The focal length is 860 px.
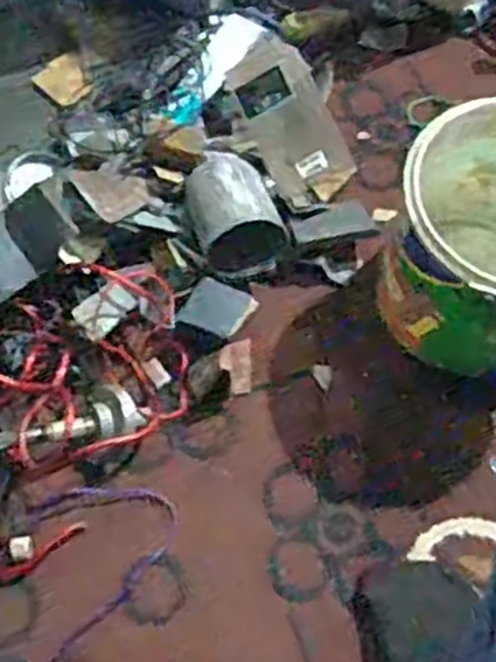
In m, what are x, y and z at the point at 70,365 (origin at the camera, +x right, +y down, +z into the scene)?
(-0.153, 0.028, 0.751)

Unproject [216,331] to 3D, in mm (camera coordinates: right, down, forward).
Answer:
(-28, -1, 772)

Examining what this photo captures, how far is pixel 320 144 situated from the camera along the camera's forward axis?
2.779 ft

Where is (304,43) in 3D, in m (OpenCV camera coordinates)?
(0.059, -0.299, 0.870)

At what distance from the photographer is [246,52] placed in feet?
2.810

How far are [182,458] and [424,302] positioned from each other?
25.6 cm

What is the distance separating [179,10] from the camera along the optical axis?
922mm

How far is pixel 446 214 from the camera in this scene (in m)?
0.878

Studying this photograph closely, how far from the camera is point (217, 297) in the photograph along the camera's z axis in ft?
2.535

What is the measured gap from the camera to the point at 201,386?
784mm

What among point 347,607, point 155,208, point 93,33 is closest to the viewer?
point 347,607

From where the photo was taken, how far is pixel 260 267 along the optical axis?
2.711ft

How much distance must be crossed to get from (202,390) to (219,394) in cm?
1.5

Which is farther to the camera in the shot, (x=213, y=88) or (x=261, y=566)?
(x=213, y=88)

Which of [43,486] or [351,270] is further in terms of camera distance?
[351,270]

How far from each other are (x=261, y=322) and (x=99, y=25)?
0.399 metres

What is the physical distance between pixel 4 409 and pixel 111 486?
0.372ft

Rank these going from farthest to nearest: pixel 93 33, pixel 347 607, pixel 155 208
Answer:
1. pixel 93 33
2. pixel 155 208
3. pixel 347 607

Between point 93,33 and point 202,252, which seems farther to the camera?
point 93,33

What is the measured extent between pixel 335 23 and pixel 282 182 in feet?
0.608

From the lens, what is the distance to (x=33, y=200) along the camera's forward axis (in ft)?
2.489

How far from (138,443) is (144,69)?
38.9 cm

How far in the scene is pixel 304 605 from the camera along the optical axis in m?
0.738
